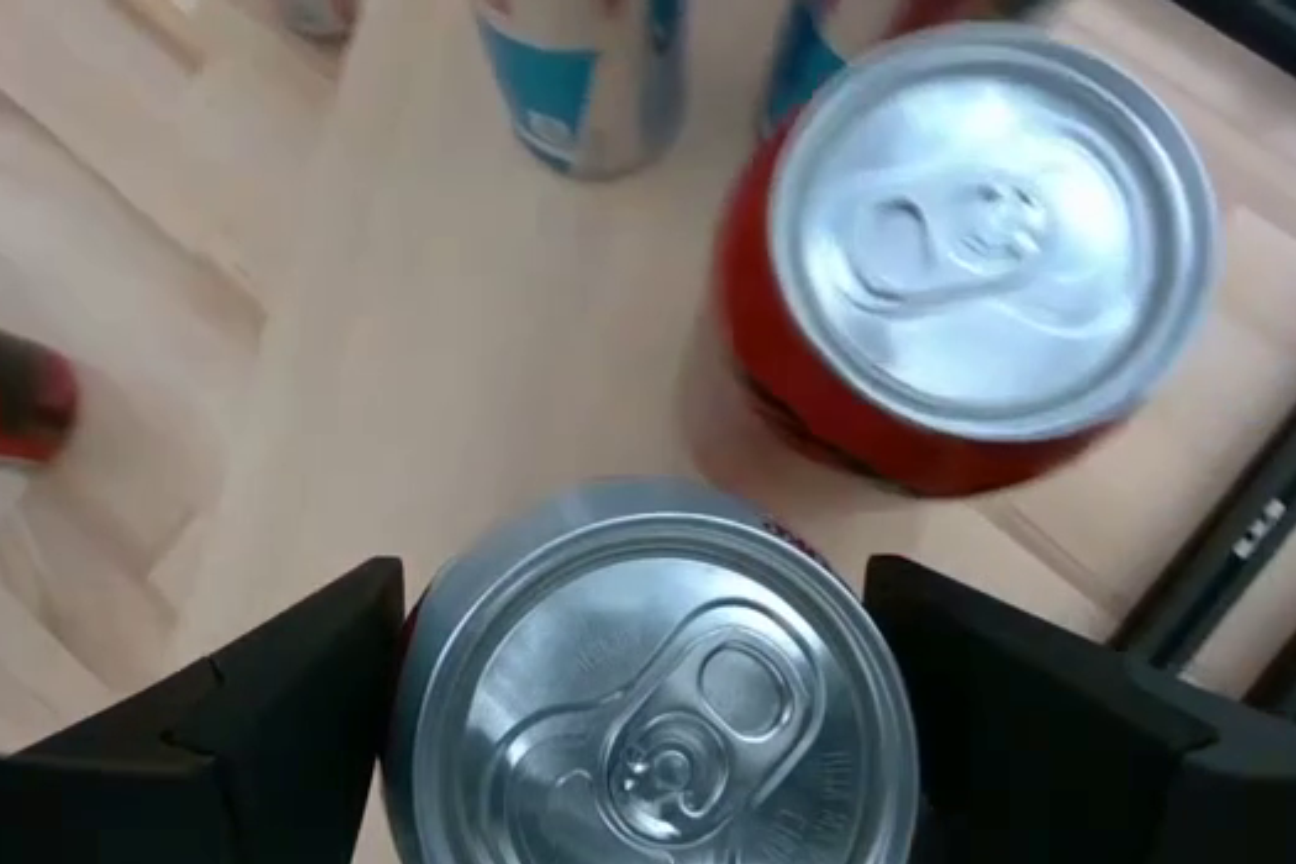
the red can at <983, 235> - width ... 0.05 m
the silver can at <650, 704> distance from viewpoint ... 0.08 m
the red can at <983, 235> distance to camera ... 0.10 m
